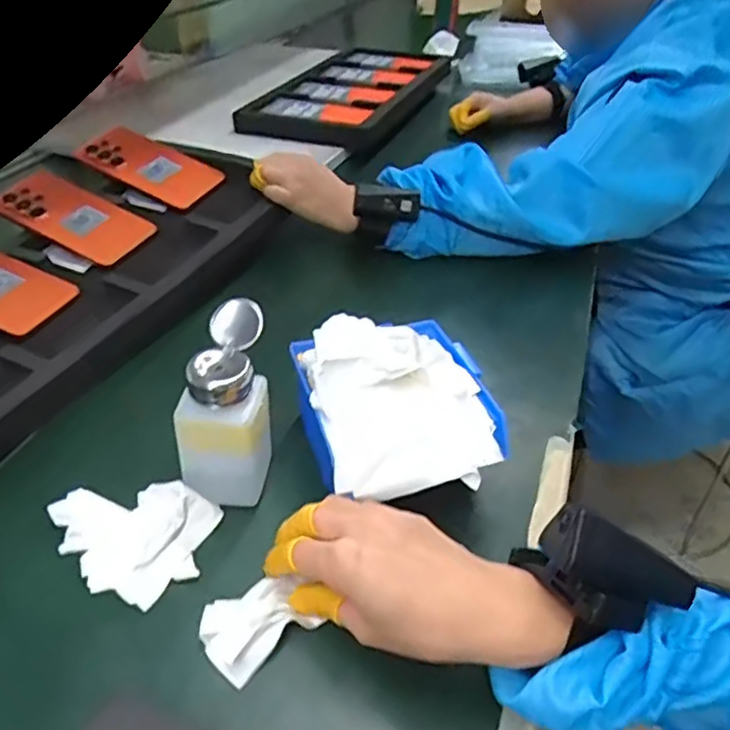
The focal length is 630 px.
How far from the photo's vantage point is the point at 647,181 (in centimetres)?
68.1

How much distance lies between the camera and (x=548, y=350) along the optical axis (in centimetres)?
65.3

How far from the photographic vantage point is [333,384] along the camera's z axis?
1.352ft

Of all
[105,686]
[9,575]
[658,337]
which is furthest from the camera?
[658,337]

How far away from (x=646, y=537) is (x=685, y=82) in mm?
846

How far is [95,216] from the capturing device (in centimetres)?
64.4

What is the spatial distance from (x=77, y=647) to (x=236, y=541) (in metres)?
0.104

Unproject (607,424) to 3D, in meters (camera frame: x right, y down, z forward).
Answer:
(0.398, 0.099, 1.038)

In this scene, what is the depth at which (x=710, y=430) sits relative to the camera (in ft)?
3.100

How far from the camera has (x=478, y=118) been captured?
3.089ft

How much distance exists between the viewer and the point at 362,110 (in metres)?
0.915

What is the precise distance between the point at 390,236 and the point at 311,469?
32.3 centimetres

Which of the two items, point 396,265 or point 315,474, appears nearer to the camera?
point 315,474

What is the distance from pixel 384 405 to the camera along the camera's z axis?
1.373ft

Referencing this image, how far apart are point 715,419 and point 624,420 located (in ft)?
0.418

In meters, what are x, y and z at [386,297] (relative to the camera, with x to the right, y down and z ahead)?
(0.024, -0.074, 0.686)

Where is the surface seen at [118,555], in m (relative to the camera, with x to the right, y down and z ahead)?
(-0.152, 0.117, 0.388)

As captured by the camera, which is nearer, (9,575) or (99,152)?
(9,575)

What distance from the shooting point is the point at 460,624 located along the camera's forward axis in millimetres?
309

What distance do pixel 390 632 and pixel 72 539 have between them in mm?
214

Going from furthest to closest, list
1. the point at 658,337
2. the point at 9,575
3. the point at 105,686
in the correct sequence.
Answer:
the point at 658,337, the point at 9,575, the point at 105,686

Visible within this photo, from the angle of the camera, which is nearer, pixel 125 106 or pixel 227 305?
pixel 227 305

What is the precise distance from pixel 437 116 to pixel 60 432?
0.958 meters
